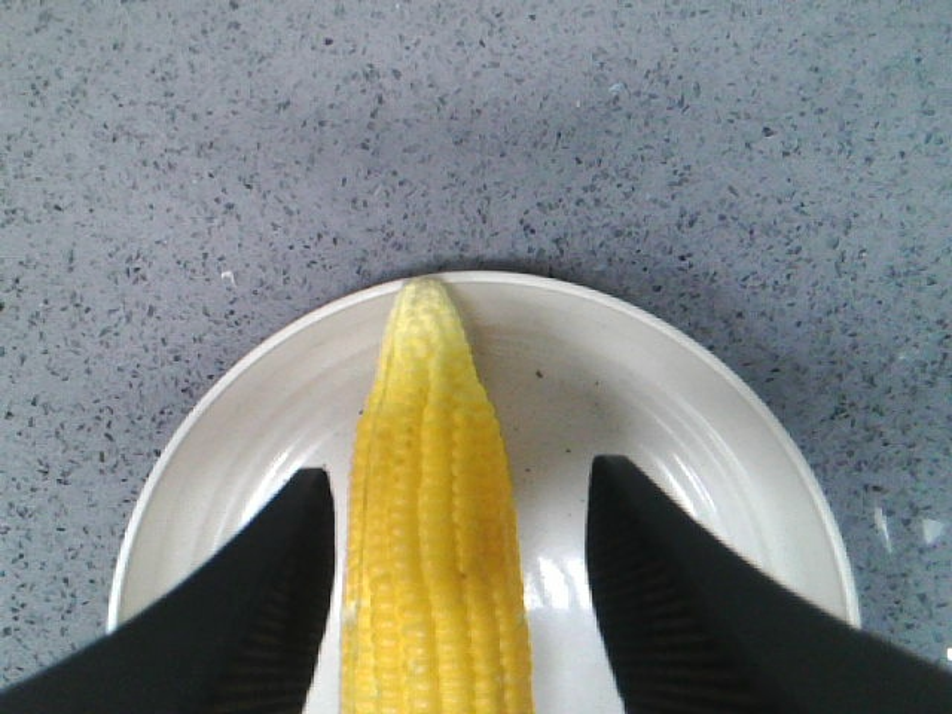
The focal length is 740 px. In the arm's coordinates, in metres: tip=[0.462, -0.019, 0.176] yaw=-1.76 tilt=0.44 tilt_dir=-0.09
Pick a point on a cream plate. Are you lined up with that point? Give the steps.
Cream plate: at (586, 375)
Spot straight below the gripper: (465, 473)
Gap right in the image ≈ 0.034 m
Gap up in the image ≈ 0.022 m
Image right, in the arm's axes = (cos(yaw), sin(yaw)) = (cos(-1.76), sin(-1.76)) = (-0.188, -0.982)
Image up, in the arm's axes = (-sin(yaw), cos(yaw)) = (0.982, -0.188)
Move = gap right × image right + gap up × image up = 0.034 × (-0.188, -0.982) + 0.022 × (0.982, -0.188) = (0.015, -0.038) m
New position = tip + move = (0.462, -0.019) + (0.015, -0.038) = (0.477, -0.057) m
Distance to move = √(0.015² + (-0.038)²) = 0.041 m
Lined up (within 0.02 m)? 0.041 ≥ 0.02, so no
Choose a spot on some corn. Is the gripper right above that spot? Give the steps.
Corn: at (435, 613)
Spot straight below the gripper: (465, 473)
Gap right in the image ≈ -0.006 m
Gap up in the image ≈ -0.027 m
Image right, in the arm's axes = (cos(yaw), sin(yaw)) = (cos(-1.76), sin(-1.76)) = (-0.188, -0.982)
Image up, in the arm's axes = (-sin(yaw), cos(yaw)) = (0.982, -0.188)
Move = gap right × image right + gap up × image up = -0.006 × (-0.188, -0.982) + (-0.027) × (0.982, -0.188) = (-0.025, 0.011) m
New position = tip + move = (0.462, -0.019) + (-0.025, 0.011) = (0.437, -0.008) m
Distance to move = √((-0.025)² + 0.011²) = 0.027 m
Lined up (within 0.02 m)? 0.027 ≥ 0.02, so no
